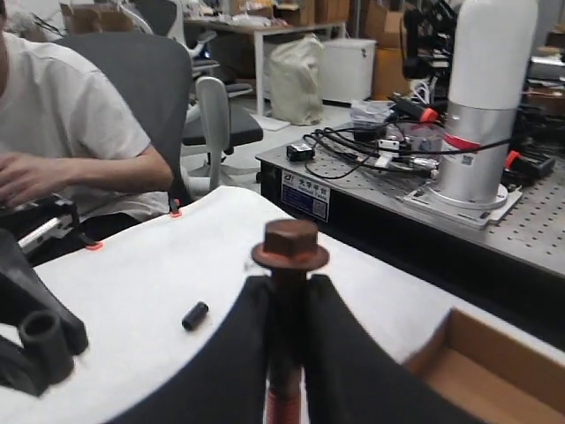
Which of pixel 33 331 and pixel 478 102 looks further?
pixel 478 102

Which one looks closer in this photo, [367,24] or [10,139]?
[10,139]

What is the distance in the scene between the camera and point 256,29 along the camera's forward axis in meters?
3.249

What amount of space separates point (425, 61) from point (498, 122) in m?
0.565

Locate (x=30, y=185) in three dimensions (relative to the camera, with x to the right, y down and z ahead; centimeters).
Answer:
(-38.0, -1.0, 63.9)

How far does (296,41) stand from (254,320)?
344.6 cm

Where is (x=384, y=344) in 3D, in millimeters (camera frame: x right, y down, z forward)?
(112, 176, 495)

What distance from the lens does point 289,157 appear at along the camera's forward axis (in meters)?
0.841

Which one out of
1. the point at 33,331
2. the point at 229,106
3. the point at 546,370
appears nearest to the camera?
the point at 33,331

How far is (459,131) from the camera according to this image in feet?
2.086

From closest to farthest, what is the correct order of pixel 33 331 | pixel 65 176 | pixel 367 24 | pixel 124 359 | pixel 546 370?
pixel 33 331, pixel 546 370, pixel 124 359, pixel 65 176, pixel 367 24

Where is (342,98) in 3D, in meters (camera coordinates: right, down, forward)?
(0.487, -0.806, 3.707)

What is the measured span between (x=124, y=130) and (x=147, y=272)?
0.343 metres

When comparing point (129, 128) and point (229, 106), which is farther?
point (229, 106)

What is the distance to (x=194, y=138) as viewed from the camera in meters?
1.942

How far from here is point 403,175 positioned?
770 millimetres

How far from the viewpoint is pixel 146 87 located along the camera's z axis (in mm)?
1078

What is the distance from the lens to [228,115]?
1.193m

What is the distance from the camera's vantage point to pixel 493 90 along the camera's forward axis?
1.940 feet

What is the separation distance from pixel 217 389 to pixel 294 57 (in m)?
3.354

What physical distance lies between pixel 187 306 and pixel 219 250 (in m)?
0.128

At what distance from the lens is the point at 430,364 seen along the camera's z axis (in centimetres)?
46.7

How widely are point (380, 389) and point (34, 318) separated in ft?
0.604
